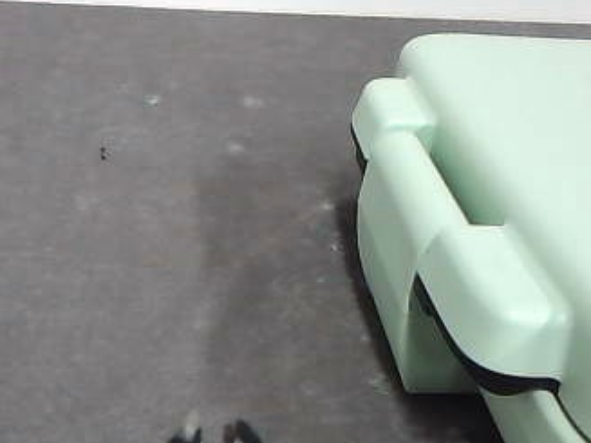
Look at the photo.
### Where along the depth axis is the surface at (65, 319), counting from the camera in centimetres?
32.4

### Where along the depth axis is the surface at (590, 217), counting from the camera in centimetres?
25.8

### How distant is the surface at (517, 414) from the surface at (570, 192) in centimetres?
7.3

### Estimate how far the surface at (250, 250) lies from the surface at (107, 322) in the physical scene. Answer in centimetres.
8.5

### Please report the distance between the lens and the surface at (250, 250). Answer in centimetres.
38.5

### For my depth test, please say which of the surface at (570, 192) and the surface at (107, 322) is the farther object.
surface at (107, 322)

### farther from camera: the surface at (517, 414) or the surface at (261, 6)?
surface at (261, 6)

